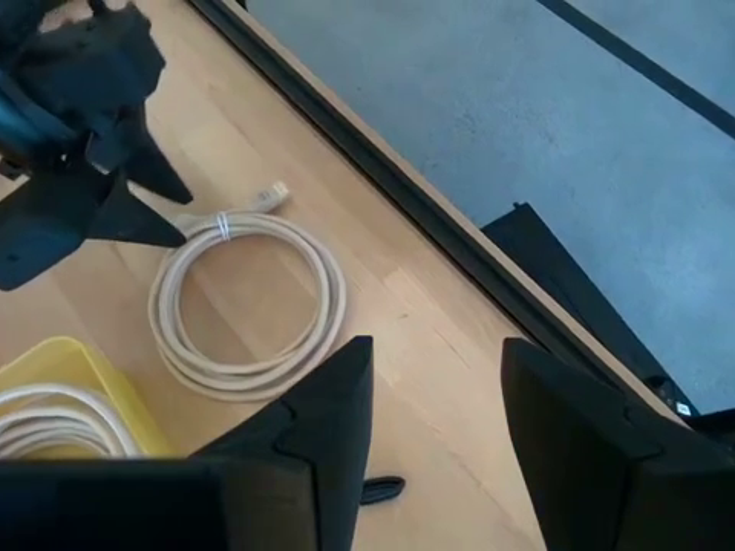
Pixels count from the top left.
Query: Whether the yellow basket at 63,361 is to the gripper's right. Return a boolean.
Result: False
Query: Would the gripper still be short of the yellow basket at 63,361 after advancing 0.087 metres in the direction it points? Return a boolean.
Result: True
